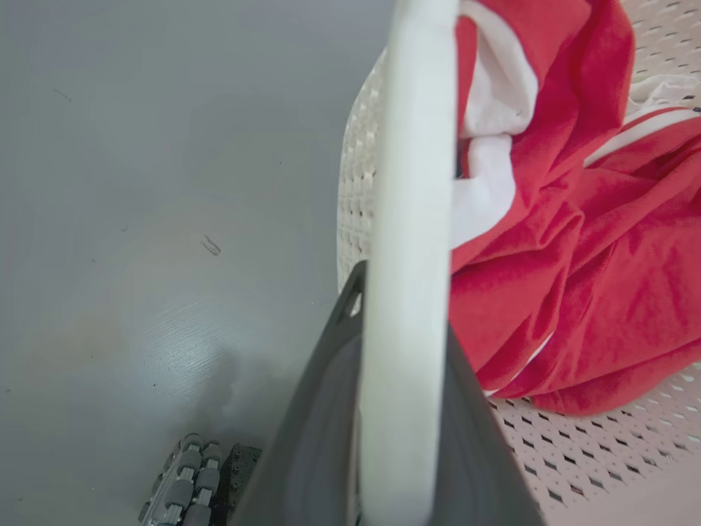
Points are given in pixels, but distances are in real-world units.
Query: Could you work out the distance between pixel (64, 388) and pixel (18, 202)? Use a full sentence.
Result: The real-world distance between pixel (64, 388) and pixel (18, 202) is approximately 19.4 centimeters.
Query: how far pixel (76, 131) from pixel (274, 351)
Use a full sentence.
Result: The direct distance between pixel (76, 131) and pixel (274, 351) works out to 30.3 centimeters.
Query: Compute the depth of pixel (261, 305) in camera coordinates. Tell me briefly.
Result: Along the camera's viewing axis, pixel (261, 305) is 41.9 centimeters out.
